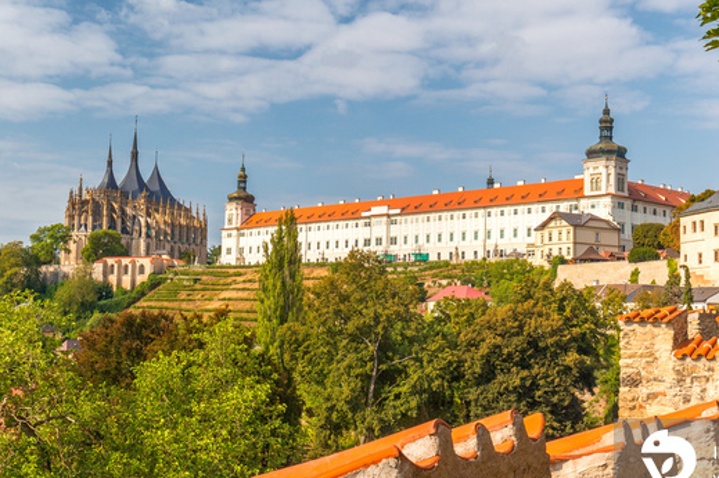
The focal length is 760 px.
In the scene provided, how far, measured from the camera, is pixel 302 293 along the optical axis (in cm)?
4145

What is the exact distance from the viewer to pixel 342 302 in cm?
3683

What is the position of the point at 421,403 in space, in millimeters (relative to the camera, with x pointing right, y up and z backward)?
(2890, -7638, -34937)

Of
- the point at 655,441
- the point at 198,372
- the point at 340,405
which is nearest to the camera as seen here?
the point at 655,441

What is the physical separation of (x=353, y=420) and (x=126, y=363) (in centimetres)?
1049

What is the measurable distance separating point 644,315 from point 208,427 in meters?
13.3

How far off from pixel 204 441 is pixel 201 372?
4446mm

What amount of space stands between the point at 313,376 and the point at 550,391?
36.7ft

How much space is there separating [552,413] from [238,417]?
57.5 ft

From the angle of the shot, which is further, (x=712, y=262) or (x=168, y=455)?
(x=712, y=262)

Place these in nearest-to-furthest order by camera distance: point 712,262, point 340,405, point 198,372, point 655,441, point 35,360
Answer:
point 655,441, point 35,360, point 198,372, point 340,405, point 712,262

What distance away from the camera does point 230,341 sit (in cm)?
2645

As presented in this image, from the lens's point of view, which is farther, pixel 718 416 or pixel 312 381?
pixel 312 381

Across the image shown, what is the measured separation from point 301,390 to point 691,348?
26.4 m

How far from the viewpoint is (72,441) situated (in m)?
18.5

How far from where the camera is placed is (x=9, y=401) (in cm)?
1812

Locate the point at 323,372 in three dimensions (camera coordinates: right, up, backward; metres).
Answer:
(-1.72, -6.40, -36.49)

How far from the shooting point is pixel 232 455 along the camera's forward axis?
805 inches

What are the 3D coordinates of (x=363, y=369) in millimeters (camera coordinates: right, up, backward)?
(201, -6079, -35346)

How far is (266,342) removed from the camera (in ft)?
127

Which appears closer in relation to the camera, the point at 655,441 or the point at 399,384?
the point at 655,441

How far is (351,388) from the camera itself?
34.2 meters

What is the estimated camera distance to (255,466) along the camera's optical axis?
2164 centimetres
